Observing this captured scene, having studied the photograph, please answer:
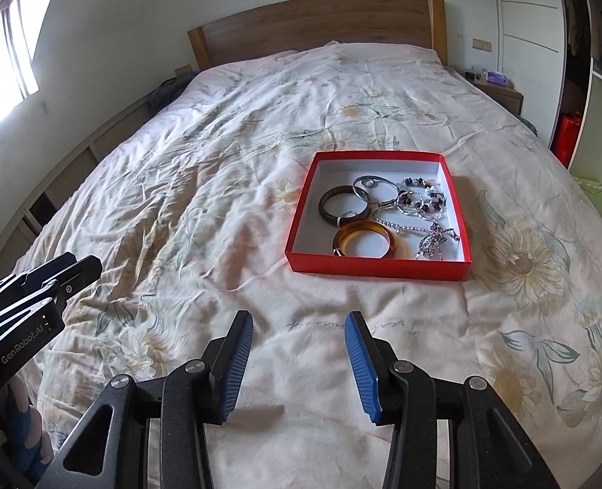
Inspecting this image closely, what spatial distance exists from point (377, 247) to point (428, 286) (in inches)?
3.26

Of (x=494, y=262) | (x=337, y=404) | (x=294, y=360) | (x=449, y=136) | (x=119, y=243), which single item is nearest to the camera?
(x=337, y=404)

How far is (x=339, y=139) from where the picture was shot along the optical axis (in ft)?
1.581

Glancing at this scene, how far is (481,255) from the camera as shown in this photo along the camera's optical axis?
0.868ft

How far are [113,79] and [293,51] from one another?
1.313m

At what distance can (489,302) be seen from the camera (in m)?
0.221

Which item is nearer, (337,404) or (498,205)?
(337,404)

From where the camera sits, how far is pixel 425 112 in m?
0.544

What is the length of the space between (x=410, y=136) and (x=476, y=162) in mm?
143

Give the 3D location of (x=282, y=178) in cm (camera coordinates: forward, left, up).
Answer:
(42.0, 3.0, 10.9)

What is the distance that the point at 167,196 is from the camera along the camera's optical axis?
45.3 centimetres

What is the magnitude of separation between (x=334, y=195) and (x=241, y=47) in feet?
5.964

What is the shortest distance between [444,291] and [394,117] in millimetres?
465

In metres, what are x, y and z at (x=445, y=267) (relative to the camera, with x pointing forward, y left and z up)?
(0.236, -0.149, -0.023)

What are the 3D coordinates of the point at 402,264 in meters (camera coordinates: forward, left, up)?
(0.247, -0.103, -0.020)

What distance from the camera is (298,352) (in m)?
0.235

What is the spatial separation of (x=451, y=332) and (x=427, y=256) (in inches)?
3.86

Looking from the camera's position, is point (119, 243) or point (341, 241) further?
point (119, 243)

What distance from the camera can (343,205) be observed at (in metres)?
0.360

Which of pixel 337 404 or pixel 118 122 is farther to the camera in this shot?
pixel 118 122

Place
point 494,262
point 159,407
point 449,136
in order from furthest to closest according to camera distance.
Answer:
point 449,136
point 494,262
point 159,407

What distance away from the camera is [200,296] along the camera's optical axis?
294 millimetres

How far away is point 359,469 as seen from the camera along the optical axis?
0.139 meters
